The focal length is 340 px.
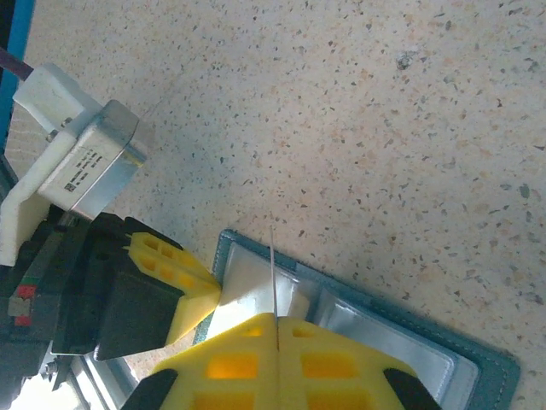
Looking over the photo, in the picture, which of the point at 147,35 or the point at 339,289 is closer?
the point at 339,289

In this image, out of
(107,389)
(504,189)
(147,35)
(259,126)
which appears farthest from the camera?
(107,389)

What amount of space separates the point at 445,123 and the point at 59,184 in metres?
0.15

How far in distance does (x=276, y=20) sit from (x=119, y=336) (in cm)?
18.9

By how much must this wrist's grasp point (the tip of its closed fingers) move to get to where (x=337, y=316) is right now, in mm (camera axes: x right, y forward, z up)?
(27, 59, -15)

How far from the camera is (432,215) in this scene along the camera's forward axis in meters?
0.14

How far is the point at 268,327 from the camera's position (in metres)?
0.08

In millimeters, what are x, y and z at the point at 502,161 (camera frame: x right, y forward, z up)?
(86, 125, 18)

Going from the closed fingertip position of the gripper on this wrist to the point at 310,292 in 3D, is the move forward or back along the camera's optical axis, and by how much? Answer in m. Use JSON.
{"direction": "forward", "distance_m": 0.072}

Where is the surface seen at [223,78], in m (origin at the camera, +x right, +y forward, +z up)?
(-0.032, 0.211, 0.083)

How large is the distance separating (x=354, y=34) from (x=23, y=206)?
0.539ft

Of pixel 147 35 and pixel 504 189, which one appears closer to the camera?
pixel 504 189

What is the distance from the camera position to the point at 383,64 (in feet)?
0.50

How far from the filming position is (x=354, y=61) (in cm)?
16.0

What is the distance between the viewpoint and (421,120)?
0.464ft

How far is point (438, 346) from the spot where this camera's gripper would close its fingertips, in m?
0.08

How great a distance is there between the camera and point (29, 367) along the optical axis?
0.13m

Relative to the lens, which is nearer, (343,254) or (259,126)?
(343,254)

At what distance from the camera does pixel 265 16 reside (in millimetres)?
192

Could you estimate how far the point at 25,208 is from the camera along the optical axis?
0.445 ft

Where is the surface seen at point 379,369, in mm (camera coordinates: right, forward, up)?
(20, 62, -30)

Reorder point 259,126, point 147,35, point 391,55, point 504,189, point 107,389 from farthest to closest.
point 107,389 > point 147,35 > point 259,126 > point 391,55 > point 504,189

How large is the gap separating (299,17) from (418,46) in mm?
69

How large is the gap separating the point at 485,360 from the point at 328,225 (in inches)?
3.28

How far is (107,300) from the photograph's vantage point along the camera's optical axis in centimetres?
15.9

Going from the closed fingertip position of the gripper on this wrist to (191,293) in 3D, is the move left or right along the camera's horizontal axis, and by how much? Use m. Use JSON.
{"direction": "left", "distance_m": 0.046}
